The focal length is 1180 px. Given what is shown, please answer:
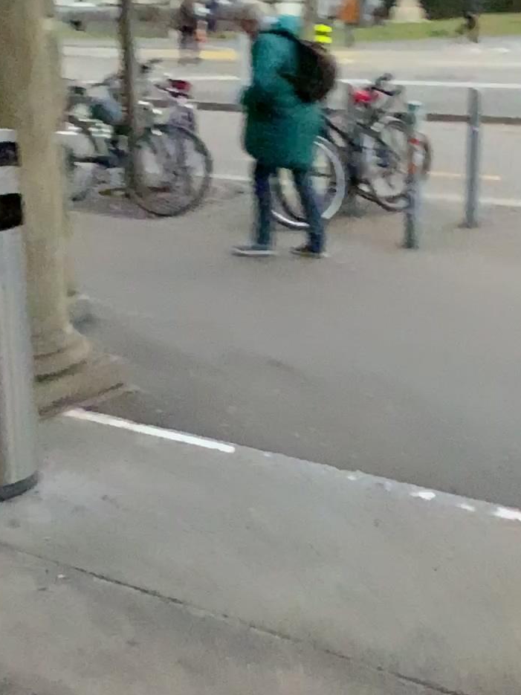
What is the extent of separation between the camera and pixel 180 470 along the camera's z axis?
357cm

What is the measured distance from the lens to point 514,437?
13.9 ft

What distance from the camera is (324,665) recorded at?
2.51m

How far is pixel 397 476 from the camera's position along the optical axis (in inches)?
155

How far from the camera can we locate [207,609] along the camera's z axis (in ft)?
9.01
